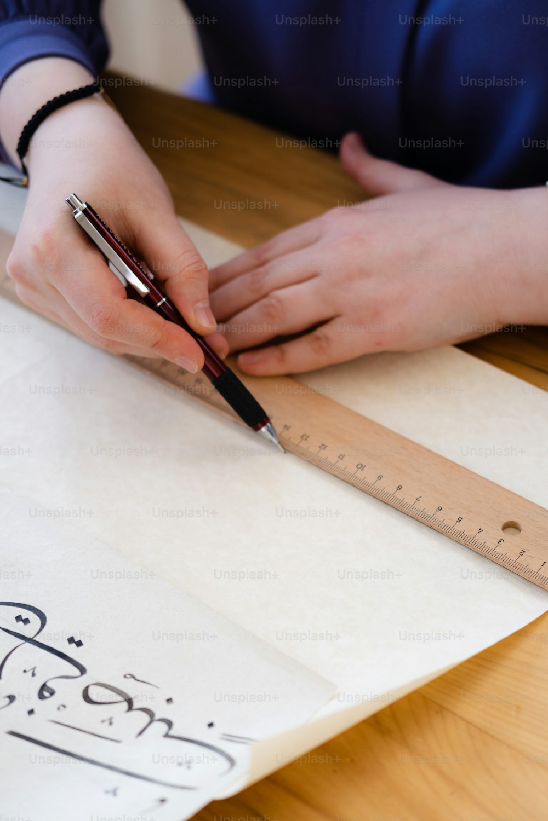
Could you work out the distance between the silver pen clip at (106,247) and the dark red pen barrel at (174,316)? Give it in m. 0.040 m
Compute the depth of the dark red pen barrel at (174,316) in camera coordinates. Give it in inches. 17.5 in
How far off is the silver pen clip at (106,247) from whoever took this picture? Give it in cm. 43.1 cm
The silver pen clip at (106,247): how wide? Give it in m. 0.004 m
